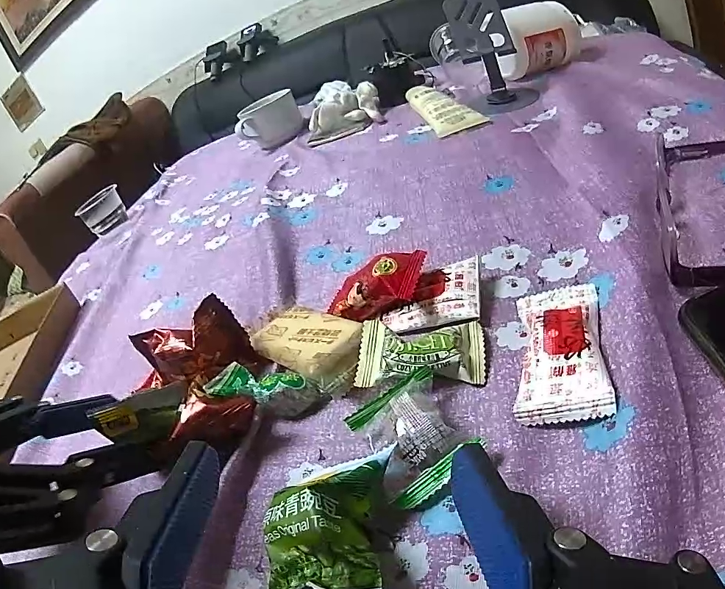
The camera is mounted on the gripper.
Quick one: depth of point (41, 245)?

1.257 m

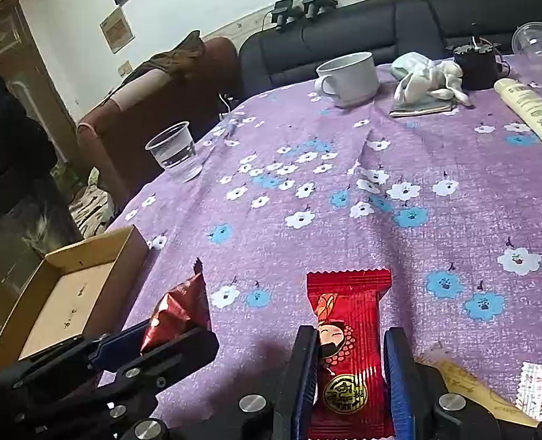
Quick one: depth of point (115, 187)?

1.430 m

